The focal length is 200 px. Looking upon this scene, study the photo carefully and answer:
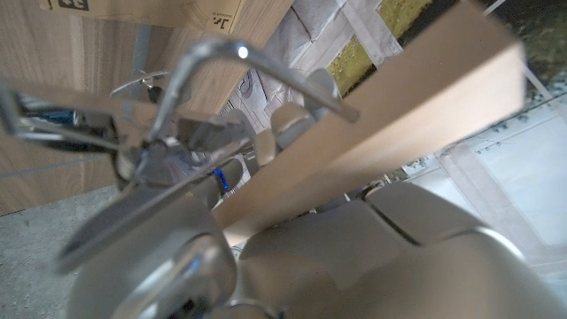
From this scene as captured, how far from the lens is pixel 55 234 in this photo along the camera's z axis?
1.924 feet

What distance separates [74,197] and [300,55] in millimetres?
805

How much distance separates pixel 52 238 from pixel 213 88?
2.058 ft

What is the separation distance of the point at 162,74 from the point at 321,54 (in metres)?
0.33

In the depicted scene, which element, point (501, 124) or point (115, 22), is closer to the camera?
point (501, 124)

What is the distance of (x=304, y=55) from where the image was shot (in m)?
0.44

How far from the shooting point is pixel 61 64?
0.29 meters

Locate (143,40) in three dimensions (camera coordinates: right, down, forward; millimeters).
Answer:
(-223, -187, 323)

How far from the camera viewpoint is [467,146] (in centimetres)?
26.4

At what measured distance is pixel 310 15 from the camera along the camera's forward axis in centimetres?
41.1

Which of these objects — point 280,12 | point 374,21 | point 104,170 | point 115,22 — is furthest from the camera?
point 104,170

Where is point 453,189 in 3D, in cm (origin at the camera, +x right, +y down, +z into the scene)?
(25.4, 3.3, 28.8)

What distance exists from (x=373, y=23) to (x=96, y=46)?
43.6cm

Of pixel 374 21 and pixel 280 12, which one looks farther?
pixel 280 12

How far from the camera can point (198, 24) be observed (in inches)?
10.75

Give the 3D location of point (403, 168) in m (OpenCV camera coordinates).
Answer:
(0.205, 0.006, 0.325)

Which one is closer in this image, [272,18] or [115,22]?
[115,22]

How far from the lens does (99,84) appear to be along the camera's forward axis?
35.0cm

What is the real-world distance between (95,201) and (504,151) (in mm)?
1000

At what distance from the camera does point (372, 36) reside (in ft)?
1.10

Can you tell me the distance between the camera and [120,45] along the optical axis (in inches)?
12.25

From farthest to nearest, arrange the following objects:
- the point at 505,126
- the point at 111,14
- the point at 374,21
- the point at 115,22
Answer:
the point at 374,21, the point at 115,22, the point at 505,126, the point at 111,14

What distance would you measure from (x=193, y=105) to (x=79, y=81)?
24.0 cm
